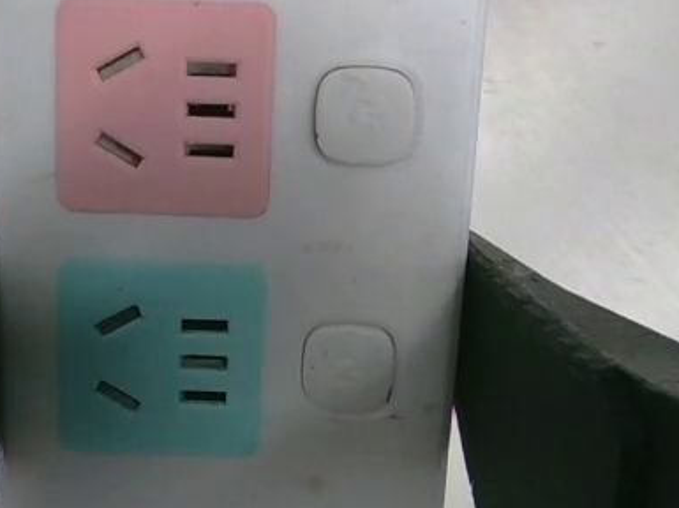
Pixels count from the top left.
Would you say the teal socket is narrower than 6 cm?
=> yes
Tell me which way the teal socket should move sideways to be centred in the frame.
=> right
